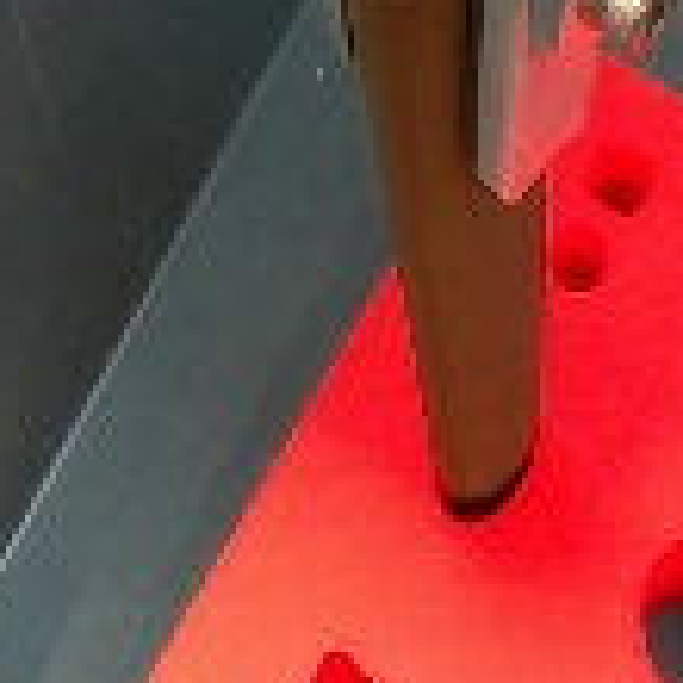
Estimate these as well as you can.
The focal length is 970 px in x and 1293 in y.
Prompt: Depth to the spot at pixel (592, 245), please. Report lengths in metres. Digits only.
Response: 0.294

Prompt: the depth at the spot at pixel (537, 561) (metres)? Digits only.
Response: 0.258

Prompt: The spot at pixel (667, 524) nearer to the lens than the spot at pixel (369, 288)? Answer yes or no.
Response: Yes.

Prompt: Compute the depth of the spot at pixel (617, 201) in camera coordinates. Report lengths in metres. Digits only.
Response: 0.313

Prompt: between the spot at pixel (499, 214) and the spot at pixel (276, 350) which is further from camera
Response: spot at pixel (276, 350)

